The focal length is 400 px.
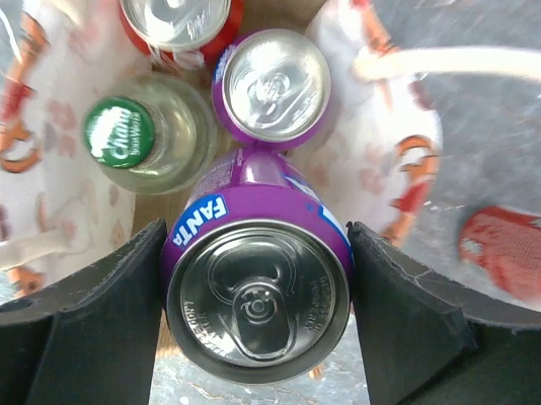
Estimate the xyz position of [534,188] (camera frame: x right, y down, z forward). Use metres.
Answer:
(0.224, -0.012, 0.337)

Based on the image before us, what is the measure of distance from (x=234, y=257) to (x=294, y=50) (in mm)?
123

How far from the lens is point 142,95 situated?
0.585ft

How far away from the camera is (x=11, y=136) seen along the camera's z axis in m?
0.164

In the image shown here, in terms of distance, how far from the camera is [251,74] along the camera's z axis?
19.5 cm

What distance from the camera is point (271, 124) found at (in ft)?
0.656

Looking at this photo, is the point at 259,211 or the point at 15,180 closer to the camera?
the point at 259,211

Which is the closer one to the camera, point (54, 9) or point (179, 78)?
point (54, 9)

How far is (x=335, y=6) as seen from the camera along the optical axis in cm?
18.8

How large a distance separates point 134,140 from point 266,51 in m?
0.087

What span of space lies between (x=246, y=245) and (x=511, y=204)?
305mm

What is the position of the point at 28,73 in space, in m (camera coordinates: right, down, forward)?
(-0.102, -0.054, 0.162)

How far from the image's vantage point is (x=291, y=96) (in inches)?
7.80

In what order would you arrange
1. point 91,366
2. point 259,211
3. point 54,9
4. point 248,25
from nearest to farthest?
1. point 91,366
2. point 259,211
3. point 54,9
4. point 248,25

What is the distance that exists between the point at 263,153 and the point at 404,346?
0.117 meters

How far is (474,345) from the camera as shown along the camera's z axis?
2.42 inches

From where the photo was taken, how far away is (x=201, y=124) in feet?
0.665
